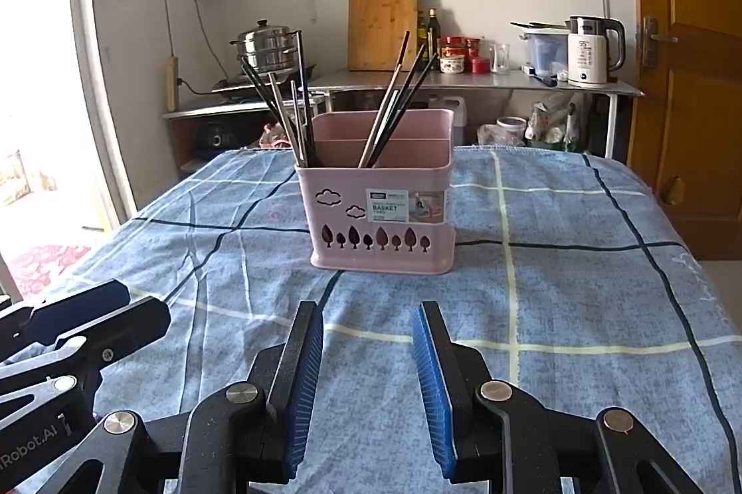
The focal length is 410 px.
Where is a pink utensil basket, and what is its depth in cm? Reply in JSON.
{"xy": [398, 202], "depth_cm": 37.1}
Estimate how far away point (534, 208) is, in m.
0.484
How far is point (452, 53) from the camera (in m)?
1.549
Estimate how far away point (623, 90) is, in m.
1.102
